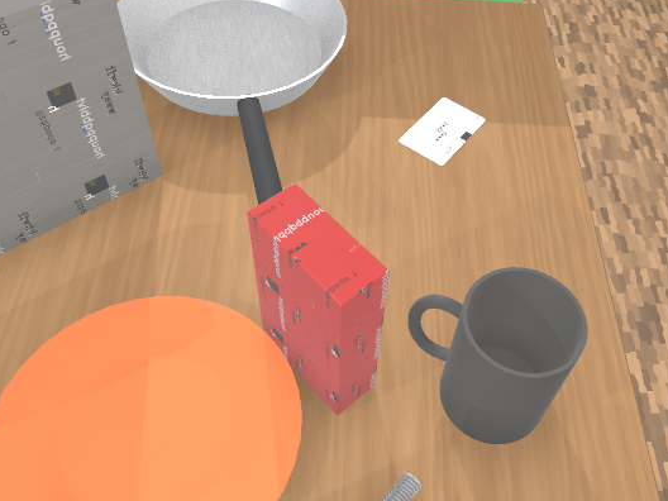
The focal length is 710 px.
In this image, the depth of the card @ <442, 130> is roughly 28.3 inches.
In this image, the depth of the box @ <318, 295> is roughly 17.0 inches.
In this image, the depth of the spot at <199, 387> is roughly 21.6 inches.
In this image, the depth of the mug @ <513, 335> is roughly 21.6 inches.
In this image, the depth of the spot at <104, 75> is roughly 22.2 inches.
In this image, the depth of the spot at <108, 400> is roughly 21.4 inches.
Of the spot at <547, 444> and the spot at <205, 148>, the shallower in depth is the spot at <547, 444>.
